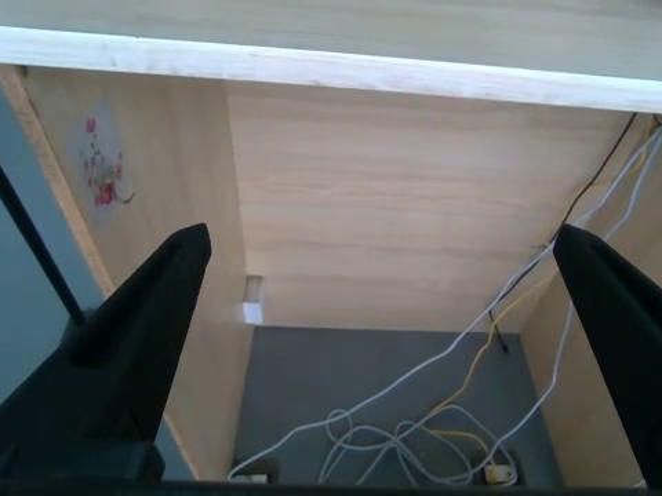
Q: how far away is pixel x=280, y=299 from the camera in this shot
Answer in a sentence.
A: It's 114 cm away.
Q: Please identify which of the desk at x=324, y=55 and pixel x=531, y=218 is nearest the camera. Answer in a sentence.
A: It's the desk at x=324, y=55.
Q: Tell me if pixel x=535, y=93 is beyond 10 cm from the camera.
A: yes
